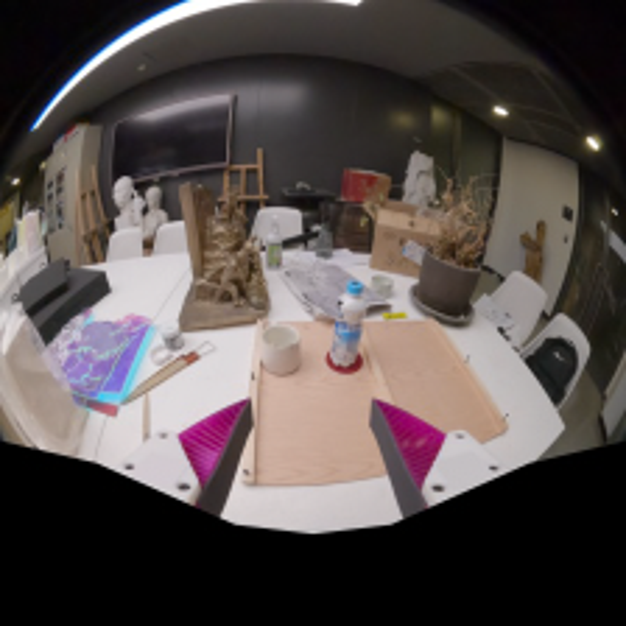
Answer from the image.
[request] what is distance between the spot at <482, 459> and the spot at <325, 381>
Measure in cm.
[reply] around 47.3 centimeters
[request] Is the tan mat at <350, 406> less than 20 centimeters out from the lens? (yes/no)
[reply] no
